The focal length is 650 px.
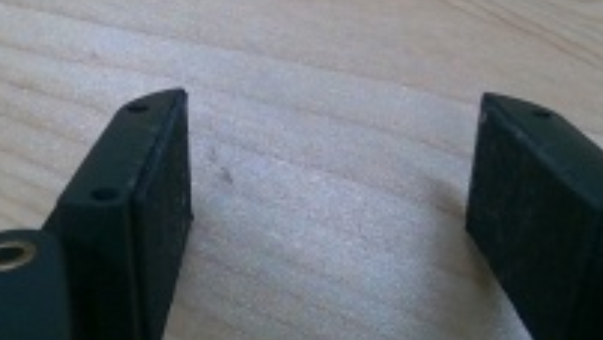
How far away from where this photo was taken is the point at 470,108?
0.399 feet

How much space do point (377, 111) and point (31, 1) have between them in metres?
0.073

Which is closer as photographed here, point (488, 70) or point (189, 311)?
point (189, 311)

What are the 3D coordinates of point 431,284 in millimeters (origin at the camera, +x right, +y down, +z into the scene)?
(21, 18, 107)

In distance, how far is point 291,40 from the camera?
4.97 inches

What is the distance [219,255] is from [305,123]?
29 mm

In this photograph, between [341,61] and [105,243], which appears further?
[341,61]

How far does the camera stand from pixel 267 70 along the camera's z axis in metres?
0.123

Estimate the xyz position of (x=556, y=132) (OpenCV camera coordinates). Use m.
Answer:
(0.033, -0.005, 0.085)

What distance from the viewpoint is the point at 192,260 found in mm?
106

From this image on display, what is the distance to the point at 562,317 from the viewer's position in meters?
0.075

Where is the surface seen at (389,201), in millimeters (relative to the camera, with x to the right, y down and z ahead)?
(15, 5, 113)

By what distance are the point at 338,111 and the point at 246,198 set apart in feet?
0.079

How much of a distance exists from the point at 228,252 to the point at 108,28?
0.171 feet

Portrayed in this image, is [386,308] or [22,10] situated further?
[22,10]

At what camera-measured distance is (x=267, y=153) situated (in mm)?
115

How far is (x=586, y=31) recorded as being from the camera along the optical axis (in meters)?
0.131

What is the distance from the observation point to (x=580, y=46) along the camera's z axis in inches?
5.08

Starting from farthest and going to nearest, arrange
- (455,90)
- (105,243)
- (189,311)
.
(455,90) → (189,311) → (105,243)

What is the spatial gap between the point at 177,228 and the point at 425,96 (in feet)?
0.186

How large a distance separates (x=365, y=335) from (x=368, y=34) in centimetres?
5.8

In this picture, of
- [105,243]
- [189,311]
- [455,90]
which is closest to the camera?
[105,243]

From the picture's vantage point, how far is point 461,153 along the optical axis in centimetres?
11.7
